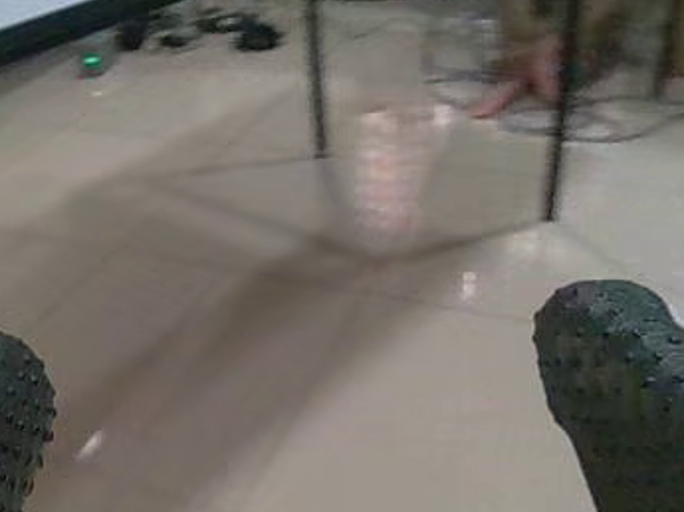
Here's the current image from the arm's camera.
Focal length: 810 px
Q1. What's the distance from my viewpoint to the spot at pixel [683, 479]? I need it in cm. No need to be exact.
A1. Roughly 7 cm.

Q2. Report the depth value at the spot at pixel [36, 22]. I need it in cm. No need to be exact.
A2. It's 56 cm away.

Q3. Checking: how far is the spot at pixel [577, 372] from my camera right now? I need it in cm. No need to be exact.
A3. That's 9 cm.

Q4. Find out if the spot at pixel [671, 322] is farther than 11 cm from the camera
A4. No

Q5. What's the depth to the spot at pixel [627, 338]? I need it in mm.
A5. 86 mm or so.

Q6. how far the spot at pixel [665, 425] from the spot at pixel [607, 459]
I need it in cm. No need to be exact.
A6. It comes to 1 cm.

